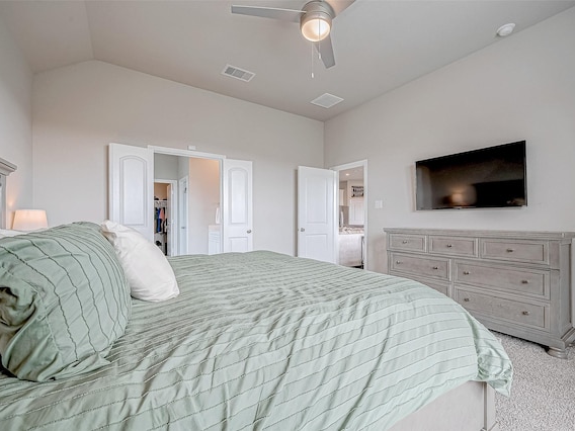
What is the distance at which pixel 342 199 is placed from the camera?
339 inches

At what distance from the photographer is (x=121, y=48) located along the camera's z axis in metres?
3.14

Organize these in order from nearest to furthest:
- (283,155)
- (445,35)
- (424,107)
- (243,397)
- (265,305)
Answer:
(243,397) → (265,305) → (445,35) → (424,107) → (283,155)

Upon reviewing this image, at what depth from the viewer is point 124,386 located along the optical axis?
62cm

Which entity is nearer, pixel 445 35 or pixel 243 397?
pixel 243 397

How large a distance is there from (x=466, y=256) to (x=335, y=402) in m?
2.52

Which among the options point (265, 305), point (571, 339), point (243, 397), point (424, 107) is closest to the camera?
point (243, 397)

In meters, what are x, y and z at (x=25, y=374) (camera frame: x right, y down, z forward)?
(-0.57, 0.35, 0.60)

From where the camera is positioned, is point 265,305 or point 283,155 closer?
point 265,305

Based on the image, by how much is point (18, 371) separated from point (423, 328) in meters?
1.26

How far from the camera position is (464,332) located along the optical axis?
121cm

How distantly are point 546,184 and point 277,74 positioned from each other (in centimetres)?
326

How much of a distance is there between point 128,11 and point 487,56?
378cm

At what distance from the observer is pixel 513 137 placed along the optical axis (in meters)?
2.85

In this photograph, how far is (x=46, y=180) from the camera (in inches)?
125

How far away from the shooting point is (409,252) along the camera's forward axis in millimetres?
3261

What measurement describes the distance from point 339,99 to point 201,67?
2.14 meters

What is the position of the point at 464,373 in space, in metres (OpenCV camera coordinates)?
(0.75, 0.68, 1.15)

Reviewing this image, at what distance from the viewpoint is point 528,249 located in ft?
7.63

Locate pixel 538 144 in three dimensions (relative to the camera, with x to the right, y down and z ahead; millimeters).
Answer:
(2491, -709, 2679)

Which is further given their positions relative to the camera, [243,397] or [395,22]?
[395,22]

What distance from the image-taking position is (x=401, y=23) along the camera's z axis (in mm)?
2687

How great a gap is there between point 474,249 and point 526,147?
119 cm
